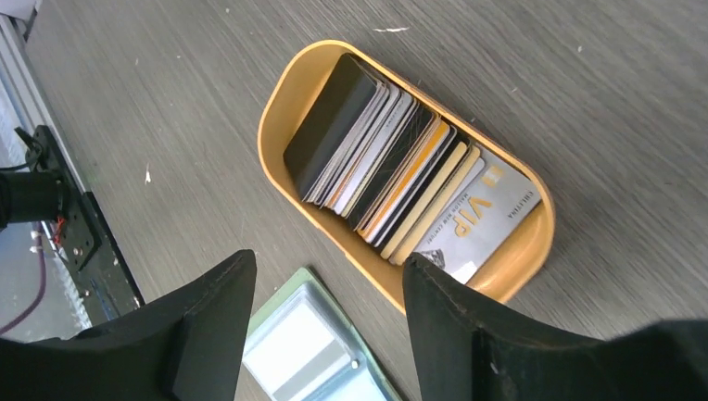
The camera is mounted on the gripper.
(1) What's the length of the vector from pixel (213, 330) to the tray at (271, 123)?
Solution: Roughly 7.8 in.
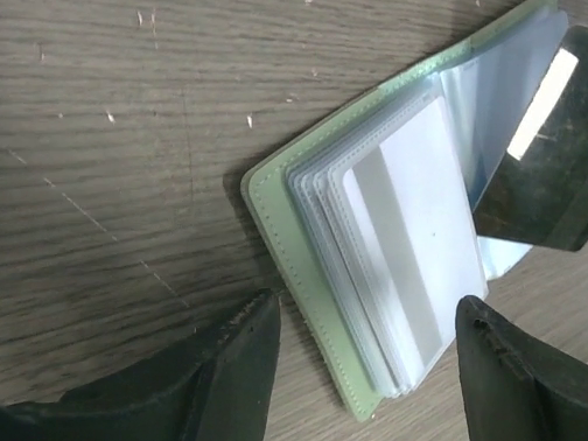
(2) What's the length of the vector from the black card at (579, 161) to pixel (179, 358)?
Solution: Roughly 5.8 in.
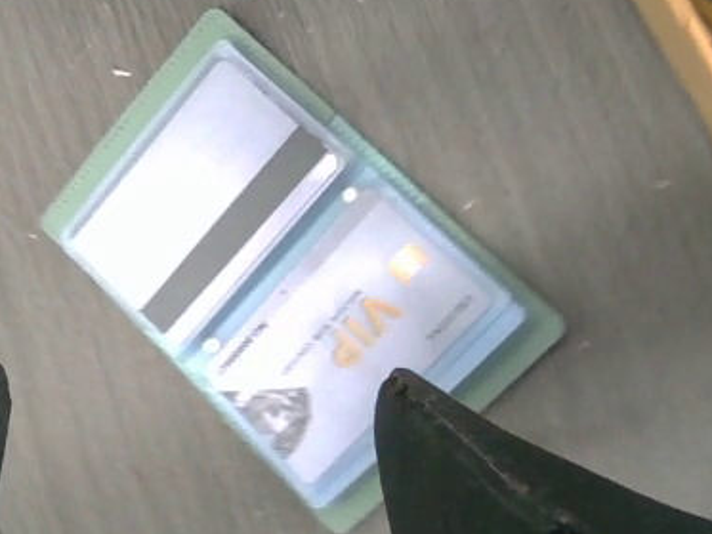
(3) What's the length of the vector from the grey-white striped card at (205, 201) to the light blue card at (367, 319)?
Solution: Roughly 2.7 in.
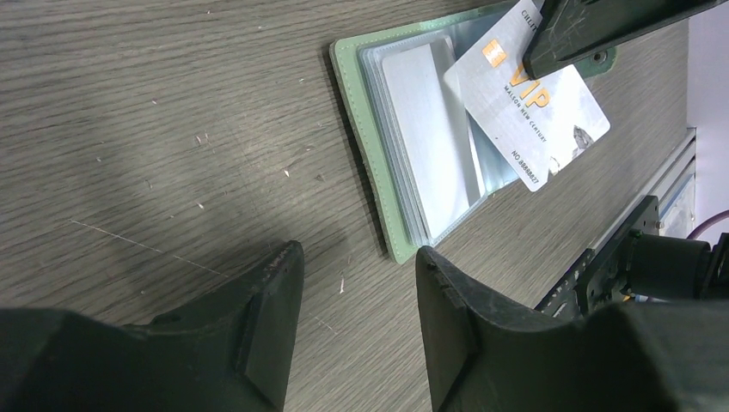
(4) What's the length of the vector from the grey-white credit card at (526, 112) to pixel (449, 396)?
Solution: Roughly 6.1 in.
